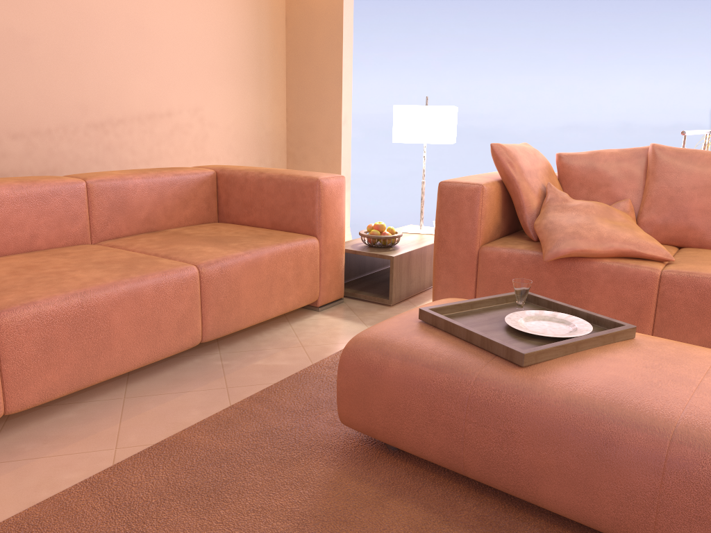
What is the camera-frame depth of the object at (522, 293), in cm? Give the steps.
Edge pixels: (530, 279), (520, 309)
Real size across the view ≈ 9.8 cm
Size in pixels = √((530 - 520)² + (309 - 279)²) = 32 px
Focal length ≈ 620 px
Distance = focal length · real size / size in pixels = 620 · 9.8 / 32 = 189.9 cm
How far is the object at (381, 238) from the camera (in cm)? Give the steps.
Edge pixels: (359, 234), (401, 236)
Real size across the view ≈ 23.1 cm
Size in pixels = √((401 - 359)² + (236 - 234)²) = 42 px
Distance = focal length · real size / size in pixels = 620 · 23.1 / 42 = 341.0 cm
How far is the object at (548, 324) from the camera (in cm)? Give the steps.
Edge pixels: (504, 318), (592, 329)
Real size across the view ≈ 25.3 cm
Size in pixels = √((592 - 504)² + (329 - 318)²) = 89 px
Distance = focal length · real size / size in pixels = 620 · 25.3 / 89 = 176.2 cm
